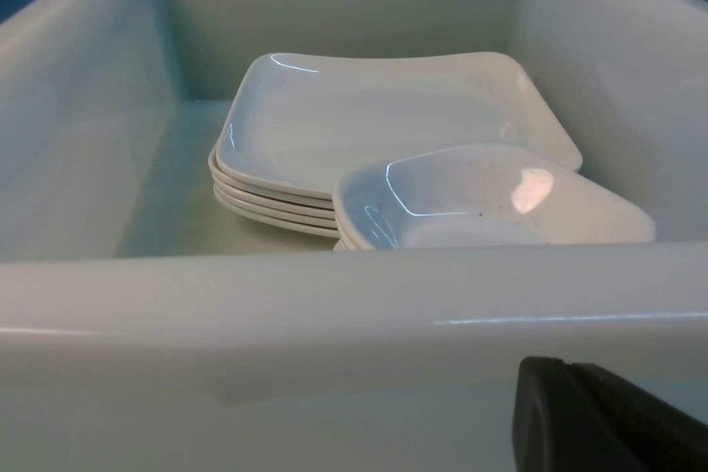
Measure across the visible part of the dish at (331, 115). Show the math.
True span ≈ 23.9 cm
Edges: (224, 127), (559, 124)
Span in the image = √((559 - 224)² + (127 - 124)²) = 335 px
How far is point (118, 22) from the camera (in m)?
0.427
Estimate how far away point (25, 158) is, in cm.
28.4
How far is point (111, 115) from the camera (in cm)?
40.3
